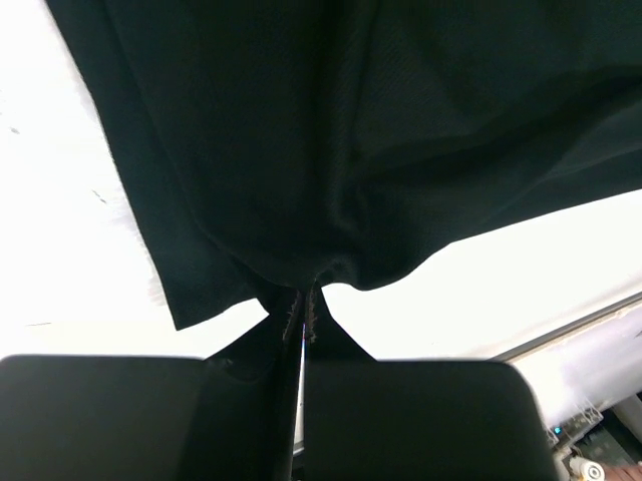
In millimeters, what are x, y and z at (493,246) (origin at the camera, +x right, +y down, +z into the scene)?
(110, 1, 251)

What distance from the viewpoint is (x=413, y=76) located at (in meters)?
0.137

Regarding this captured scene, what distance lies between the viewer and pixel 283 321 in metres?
0.102

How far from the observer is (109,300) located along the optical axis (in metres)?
0.166

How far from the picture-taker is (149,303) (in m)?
0.176

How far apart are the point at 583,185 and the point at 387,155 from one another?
13.5cm

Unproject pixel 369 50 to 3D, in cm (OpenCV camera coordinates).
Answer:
(1.6, -6.2, 12.6)

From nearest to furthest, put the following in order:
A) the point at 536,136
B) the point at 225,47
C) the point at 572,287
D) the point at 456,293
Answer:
the point at 225,47
the point at 536,136
the point at 456,293
the point at 572,287

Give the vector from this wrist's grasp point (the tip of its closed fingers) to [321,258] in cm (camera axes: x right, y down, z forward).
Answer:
(0.6, -1.0, 2.7)

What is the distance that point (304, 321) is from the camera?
0.105 metres

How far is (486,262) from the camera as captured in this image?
0.261 m

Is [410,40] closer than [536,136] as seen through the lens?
Yes

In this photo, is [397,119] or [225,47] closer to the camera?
[225,47]

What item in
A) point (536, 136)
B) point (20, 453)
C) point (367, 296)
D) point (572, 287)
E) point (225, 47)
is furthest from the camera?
point (572, 287)

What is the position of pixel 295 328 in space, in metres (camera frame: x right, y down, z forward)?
(-0.006, 0.021, 0.100)

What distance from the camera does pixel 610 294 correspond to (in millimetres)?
400

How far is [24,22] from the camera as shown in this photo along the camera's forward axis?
0.322 ft

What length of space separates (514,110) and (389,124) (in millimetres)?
62

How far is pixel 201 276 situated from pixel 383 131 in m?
0.096

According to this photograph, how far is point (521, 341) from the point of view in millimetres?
394

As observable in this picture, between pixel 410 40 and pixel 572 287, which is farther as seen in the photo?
pixel 572 287

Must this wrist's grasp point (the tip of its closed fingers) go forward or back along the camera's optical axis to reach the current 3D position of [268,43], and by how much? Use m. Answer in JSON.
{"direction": "back", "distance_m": 0.032}

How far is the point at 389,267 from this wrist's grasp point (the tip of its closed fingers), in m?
0.058

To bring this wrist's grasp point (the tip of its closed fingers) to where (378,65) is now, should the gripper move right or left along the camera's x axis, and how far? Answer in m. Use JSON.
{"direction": "right", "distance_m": 0.025}

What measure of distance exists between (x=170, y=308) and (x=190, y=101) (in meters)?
0.089

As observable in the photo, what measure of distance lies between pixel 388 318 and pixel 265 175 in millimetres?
152

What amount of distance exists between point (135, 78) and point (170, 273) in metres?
0.078
